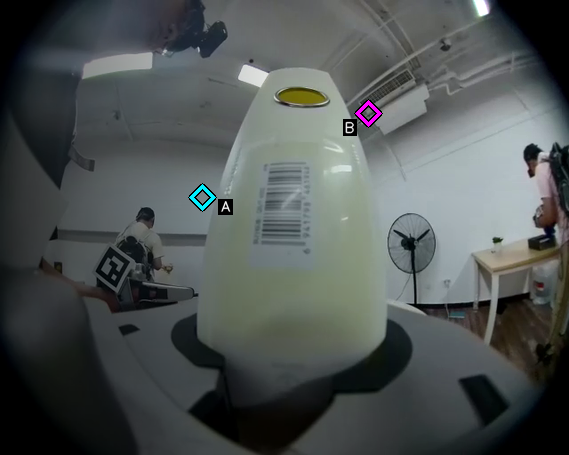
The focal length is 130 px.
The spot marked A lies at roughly 1.8 metres from the camera.
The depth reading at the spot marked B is 1.4 metres.
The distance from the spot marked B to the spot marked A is 2.7 metres.
